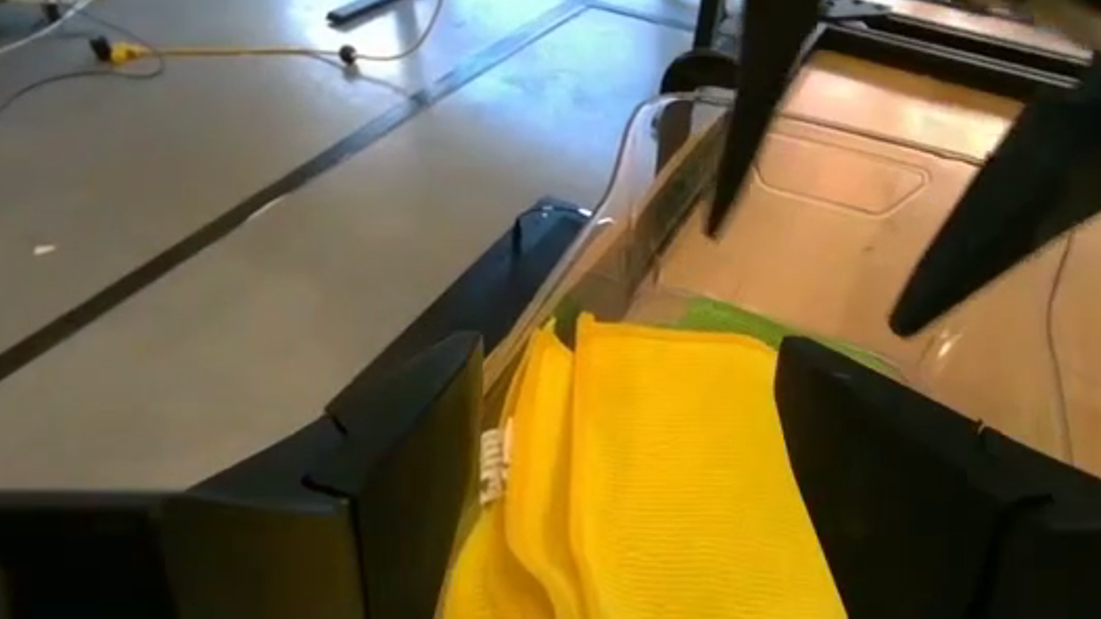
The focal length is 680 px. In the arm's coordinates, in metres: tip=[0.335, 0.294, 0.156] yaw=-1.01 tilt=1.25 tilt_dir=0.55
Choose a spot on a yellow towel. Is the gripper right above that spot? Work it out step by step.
Yellow towel: at (652, 473)
Spot straight below the gripper: below the image
Gap right in the image ≈ 0.018 m
Gap up in the image ≈ 0.049 m
Image right, in the arm's axes = (cos(yaw), sin(yaw)) = (cos(-1.01), sin(-1.01)) = (0.532, -0.847)
Image up, in the arm's axes = (-sin(yaw), cos(yaw)) = (0.847, 0.532)
Move = gap right * image right + gap up * image up = 0.018 * (0.532, -0.847) + 0.049 * (0.847, 0.532) = (0.051, 0.011) m
New position = tip + move = (0.335, 0.294) + (0.051, 0.011) = (0.386, 0.305) m
Length of the move = sqrt(0.051^2 + 0.011^2) = 0.052 m
Lined up (within 0.02 m)? 0.052 >= 0.02, so no
